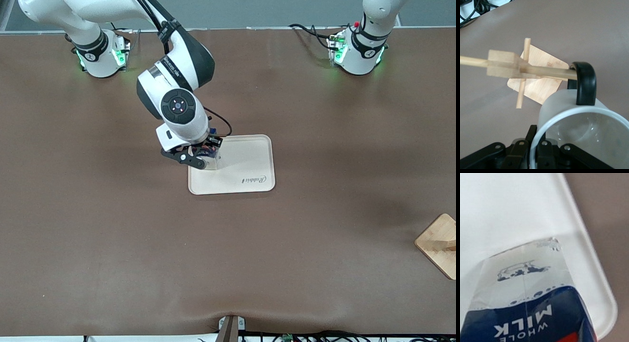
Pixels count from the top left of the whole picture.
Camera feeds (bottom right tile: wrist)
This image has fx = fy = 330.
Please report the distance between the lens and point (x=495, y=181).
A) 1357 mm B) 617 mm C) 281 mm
C)
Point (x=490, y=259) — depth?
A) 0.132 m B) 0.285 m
B)
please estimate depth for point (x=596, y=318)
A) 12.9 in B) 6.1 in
A)
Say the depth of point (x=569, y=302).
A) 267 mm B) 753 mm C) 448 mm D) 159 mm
D)
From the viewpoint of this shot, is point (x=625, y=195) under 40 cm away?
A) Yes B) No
A)
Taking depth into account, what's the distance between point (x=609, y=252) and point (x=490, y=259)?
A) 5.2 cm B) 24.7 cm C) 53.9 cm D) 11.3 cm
D)
